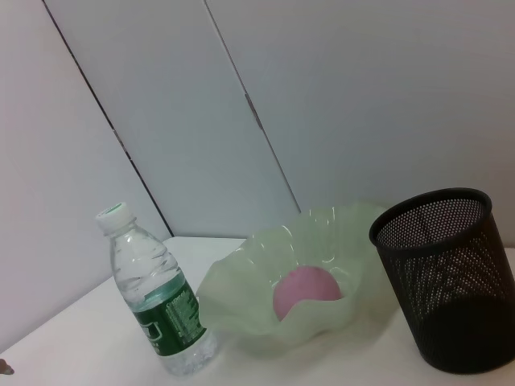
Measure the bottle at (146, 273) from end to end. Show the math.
Actual size ≈ 17.8 cm
Edges: (110, 208), (199, 369)
Size in the image = √((199 − 110)² + (369 − 208)²) = 184 px
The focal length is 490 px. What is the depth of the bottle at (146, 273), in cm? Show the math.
Distance from the camera = focal length × actual size ÷ size in the image = 490 × 17.8 ÷ 184 = 47.4 cm
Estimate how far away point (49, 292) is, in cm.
81.1
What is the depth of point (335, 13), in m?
0.443
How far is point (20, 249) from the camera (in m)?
0.786
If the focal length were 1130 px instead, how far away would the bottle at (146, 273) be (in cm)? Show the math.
Distance from the camera = focal length × actual size ÷ size in the image = 1130 × 17.8 ÷ 184 = 109.3 cm
